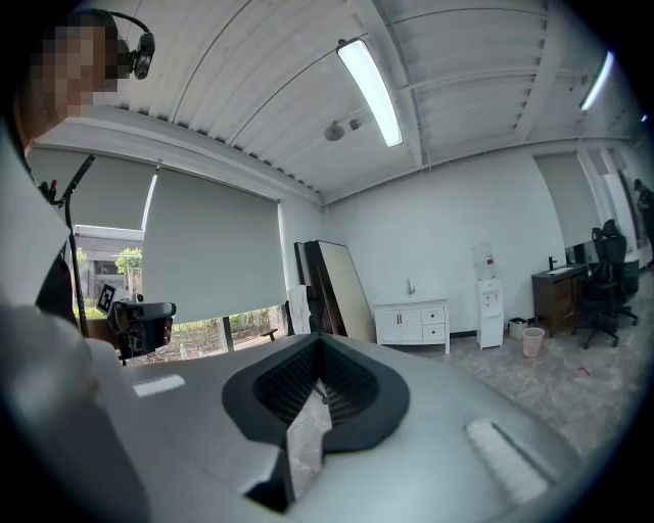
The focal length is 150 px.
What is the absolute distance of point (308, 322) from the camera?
69.99 inches

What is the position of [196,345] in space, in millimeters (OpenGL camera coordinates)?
(-1479, -1009, -1340)

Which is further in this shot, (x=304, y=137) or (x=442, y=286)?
(x=442, y=286)

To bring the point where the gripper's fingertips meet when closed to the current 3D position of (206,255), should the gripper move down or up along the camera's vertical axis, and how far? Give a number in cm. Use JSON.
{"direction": "up", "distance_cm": 8.7}

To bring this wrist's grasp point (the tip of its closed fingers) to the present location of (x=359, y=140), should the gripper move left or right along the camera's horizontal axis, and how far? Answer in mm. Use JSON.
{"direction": "right", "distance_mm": 486}

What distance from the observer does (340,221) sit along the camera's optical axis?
122.33 inches

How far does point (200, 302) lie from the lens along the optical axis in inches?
53.11

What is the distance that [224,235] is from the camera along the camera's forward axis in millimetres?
1711

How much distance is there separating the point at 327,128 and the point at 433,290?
2.60 m

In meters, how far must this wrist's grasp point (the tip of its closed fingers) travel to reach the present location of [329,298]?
2.06

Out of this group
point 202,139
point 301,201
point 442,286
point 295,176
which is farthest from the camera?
point 301,201

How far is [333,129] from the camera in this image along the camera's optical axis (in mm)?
1216

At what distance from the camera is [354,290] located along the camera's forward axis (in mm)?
2520

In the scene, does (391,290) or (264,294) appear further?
(391,290)

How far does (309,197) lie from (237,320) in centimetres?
245.6

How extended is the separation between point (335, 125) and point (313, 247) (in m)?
1.60

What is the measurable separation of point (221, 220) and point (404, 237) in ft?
8.98

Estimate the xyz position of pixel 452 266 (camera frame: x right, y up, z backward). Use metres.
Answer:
(1.963, -0.110, -1.967)

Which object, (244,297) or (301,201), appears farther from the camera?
(301,201)

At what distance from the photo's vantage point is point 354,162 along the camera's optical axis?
7.383ft

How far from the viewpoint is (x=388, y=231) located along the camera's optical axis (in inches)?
100.98

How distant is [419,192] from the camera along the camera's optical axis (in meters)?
2.26

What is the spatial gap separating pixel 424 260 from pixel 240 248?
272.6 cm

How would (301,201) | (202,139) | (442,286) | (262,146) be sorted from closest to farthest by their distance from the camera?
(202,139) < (262,146) < (442,286) < (301,201)

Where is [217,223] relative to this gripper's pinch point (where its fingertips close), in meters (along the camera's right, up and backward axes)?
(-1.312, 0.494, -1.546)

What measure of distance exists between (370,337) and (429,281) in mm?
1325

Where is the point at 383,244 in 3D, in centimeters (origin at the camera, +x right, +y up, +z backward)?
(104.8, 25.2, -260.7)
